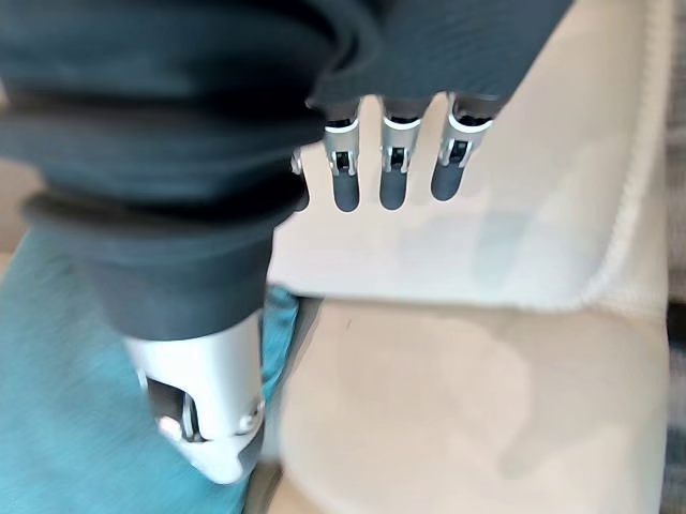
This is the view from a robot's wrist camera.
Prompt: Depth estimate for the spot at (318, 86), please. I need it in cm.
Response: 6.5cm

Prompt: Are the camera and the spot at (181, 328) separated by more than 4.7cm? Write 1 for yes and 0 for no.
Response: 1

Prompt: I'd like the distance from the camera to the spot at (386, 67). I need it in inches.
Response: 2.6in

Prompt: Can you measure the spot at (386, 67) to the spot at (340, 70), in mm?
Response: 9mm

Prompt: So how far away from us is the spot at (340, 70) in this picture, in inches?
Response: 2.5in

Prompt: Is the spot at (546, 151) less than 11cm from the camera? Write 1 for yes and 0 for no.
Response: 0

